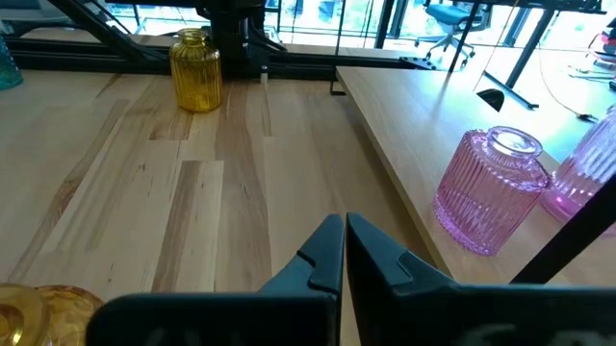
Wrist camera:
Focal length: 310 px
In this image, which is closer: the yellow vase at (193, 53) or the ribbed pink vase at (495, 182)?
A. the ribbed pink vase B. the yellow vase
A. the ribbed pink vase
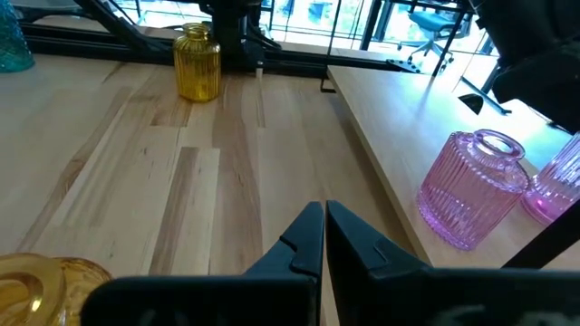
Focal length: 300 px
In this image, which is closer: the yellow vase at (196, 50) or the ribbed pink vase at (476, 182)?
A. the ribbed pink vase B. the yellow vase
A. the ribbed pink vase
